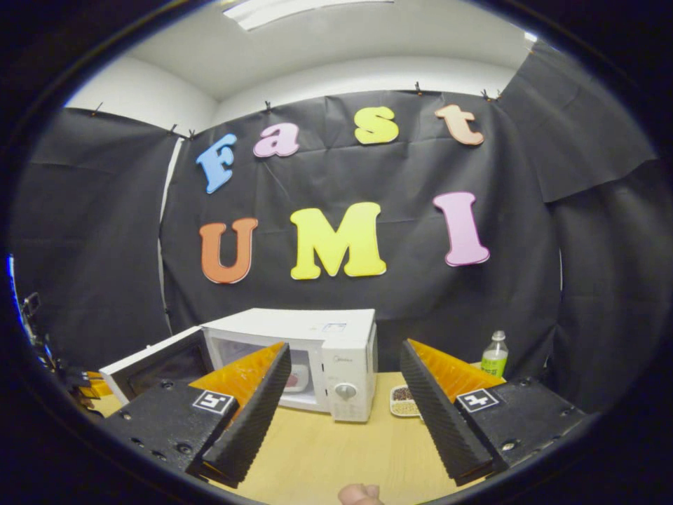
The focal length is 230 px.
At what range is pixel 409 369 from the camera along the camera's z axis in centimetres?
11.8

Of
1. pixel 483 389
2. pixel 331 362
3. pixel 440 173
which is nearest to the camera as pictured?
pixel 483 389

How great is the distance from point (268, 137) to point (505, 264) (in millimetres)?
1151

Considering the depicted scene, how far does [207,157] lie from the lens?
88.5 centimetres

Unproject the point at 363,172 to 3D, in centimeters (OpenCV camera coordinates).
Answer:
(10.4, -34.8, 81.2)

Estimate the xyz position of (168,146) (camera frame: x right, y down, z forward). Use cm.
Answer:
(-97.7, -70.9, 87.7)

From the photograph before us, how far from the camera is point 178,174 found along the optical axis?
0.88m

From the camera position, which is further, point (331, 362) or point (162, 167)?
point (162, 167)

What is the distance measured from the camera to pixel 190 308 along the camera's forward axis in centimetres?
87.7

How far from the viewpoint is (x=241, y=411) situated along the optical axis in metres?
0.06

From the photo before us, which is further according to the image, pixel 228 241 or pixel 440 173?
pixel 228 241

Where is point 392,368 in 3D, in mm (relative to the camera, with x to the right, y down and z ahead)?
(202, 475, 692)

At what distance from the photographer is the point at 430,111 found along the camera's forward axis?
77.3cm

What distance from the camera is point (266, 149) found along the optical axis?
877 millimetres

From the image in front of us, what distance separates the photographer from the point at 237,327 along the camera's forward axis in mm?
487

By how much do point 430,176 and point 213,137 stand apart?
1.06 m

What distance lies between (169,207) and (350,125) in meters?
0.99

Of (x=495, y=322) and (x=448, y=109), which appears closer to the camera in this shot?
(x=495, y=322)

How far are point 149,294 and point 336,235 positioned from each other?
102.7cm

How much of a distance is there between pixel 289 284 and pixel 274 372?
742 mm

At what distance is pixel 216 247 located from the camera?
0.88 metres

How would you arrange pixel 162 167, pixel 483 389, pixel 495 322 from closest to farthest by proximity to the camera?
pixel 483 389 → pixel 495 322 → pixel 162 167

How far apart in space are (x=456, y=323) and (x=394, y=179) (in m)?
0.64
